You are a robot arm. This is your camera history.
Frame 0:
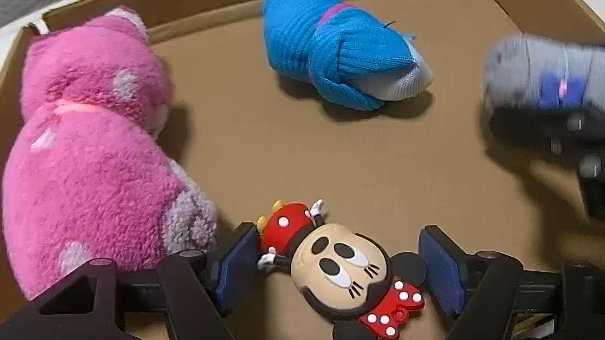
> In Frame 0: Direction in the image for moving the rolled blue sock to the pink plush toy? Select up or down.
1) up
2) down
2
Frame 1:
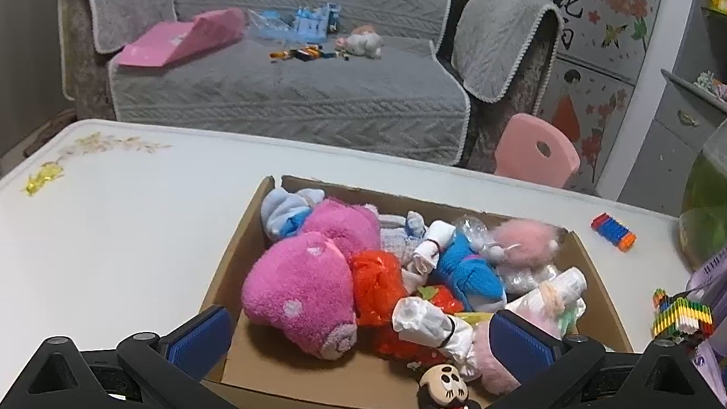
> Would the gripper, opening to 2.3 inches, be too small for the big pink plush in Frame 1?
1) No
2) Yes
2
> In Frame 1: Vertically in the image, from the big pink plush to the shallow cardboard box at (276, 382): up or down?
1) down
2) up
1
